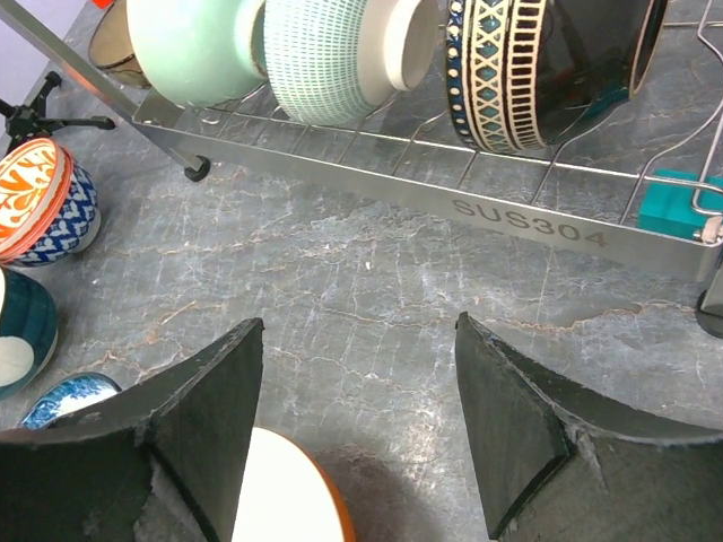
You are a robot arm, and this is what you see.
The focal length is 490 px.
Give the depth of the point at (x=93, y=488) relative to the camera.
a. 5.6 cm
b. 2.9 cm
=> a. 5.6 cm
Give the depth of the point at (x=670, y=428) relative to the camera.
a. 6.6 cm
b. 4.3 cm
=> a. 6.6 cm
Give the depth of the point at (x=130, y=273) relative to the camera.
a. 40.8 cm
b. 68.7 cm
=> a. 40.8 cm
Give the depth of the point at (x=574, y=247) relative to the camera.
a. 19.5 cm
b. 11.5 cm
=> a. 19.5 cm
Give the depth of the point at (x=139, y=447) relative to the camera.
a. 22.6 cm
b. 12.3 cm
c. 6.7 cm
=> c. 6.7 cm
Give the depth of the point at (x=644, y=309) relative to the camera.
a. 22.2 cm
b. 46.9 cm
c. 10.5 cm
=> a. 22.2 cm
